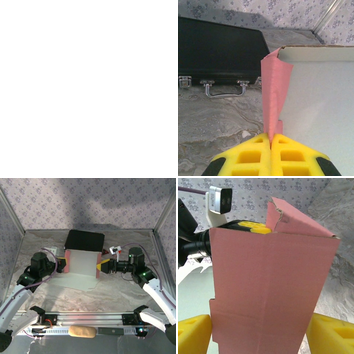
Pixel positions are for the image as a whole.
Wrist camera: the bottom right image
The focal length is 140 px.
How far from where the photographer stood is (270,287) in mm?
79

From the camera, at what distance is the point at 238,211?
68.1 centimetres

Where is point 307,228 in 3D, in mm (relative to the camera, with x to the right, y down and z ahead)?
(19, -17, 67)

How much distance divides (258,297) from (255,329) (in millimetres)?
25

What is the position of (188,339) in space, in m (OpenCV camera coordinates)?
(-0.036, 0.034, 0.063)

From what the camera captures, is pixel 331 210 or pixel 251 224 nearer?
pixel 251 224

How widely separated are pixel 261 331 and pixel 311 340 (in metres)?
0.031

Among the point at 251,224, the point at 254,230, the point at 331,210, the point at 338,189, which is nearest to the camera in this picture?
the point at 254,230

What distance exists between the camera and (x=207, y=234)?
10.99 inches

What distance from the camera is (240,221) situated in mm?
273

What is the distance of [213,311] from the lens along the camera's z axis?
0.090 metres

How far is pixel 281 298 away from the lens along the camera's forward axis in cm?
8.1

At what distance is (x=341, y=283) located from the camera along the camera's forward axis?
40.2cm

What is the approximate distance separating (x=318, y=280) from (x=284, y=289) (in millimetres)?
18

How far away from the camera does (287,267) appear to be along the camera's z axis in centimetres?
7.3

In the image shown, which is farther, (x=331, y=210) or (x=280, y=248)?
(x=331, y=210)

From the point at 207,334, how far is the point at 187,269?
0.635 m
